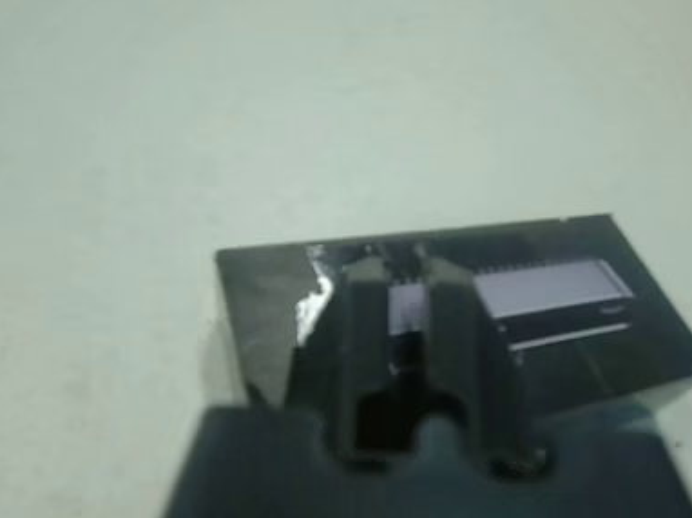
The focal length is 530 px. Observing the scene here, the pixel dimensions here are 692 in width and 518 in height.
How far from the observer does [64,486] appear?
10.1 centimetres

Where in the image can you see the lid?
(575,290)

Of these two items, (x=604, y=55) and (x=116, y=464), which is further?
(x=604, y=55)

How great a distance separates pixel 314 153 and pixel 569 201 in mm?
86

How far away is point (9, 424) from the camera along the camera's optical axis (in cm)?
10.7

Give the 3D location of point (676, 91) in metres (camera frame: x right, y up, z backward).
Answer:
(0.151, 0.077, -0.241)

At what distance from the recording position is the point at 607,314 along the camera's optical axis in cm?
11.8

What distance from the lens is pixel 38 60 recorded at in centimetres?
17.6

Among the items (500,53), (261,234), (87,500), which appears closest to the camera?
(87,500)

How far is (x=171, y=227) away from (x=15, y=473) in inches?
2.60

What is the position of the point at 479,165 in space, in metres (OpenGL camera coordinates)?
(0.045, 0.031, -0.181)

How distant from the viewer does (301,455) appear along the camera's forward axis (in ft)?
0.173

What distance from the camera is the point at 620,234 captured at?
137 millimetres

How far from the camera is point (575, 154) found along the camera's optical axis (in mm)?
196

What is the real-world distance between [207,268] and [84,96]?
72mm

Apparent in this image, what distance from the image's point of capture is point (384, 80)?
8.00 inches

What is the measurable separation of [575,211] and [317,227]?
88mm

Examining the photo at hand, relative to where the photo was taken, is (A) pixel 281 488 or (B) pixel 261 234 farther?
(B) pixel 261 234
